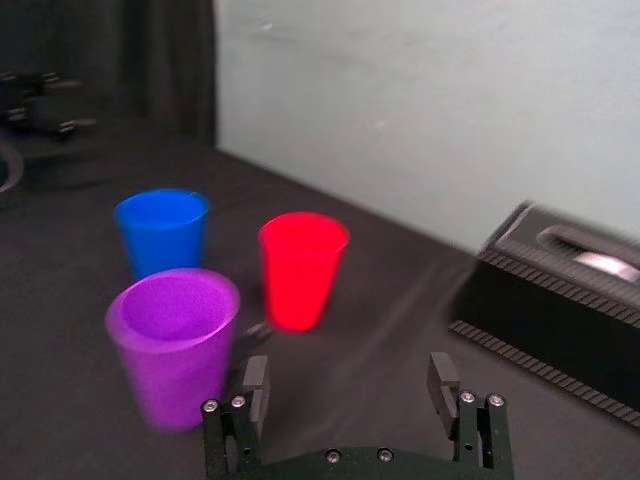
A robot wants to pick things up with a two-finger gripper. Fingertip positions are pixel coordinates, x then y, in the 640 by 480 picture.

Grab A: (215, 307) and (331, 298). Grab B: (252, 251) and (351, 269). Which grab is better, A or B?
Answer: B

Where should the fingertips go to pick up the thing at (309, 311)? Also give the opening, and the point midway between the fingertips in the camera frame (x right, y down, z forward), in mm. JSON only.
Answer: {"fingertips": [[247, 258], [352, 272]], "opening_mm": 85, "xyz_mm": [-19, 16, 316]}

